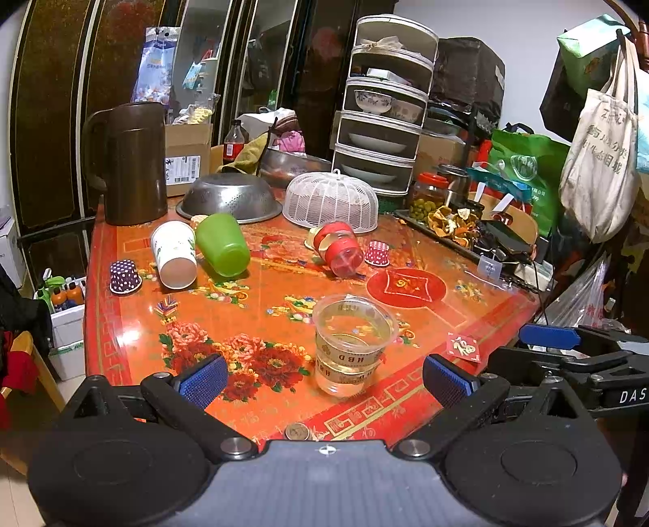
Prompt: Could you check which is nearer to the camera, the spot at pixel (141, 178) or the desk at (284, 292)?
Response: desk at (284, 292)

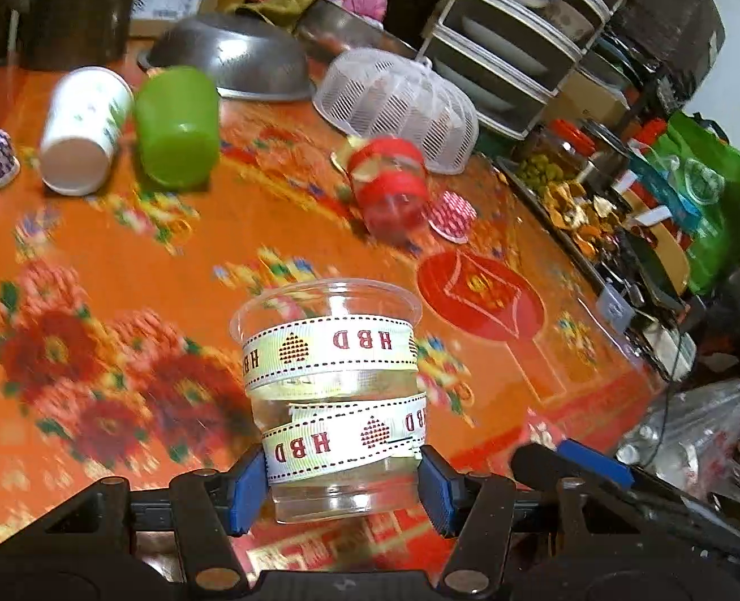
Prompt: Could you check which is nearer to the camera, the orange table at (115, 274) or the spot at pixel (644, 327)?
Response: orange table at (115, 274)

